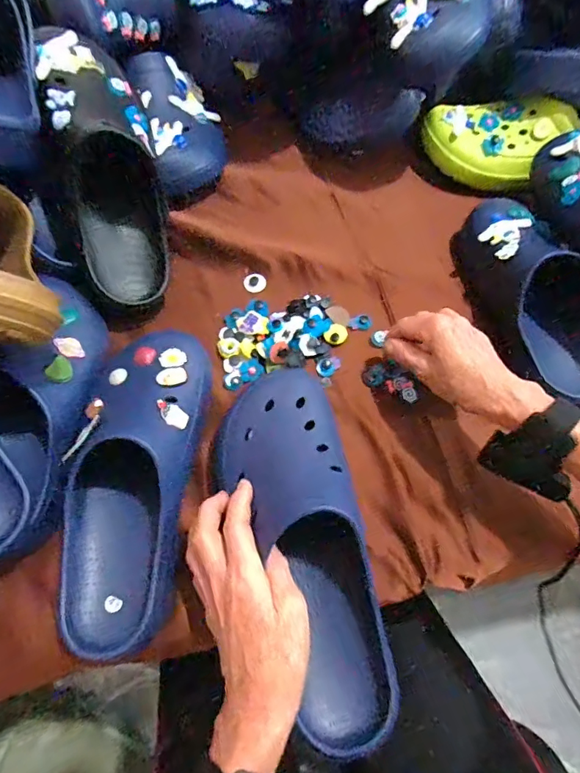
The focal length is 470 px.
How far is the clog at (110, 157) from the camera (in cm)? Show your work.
Edges: (83, 35), (129, 324)
Actual span ≈ 30.3 cm
Apparent span = sqrt((129 - 83)^2 + (324 - 35)^2) = 293 px
Distance = focal length * actual span / apparent span = 470 * 30.3 / 293 = 48.6 cm
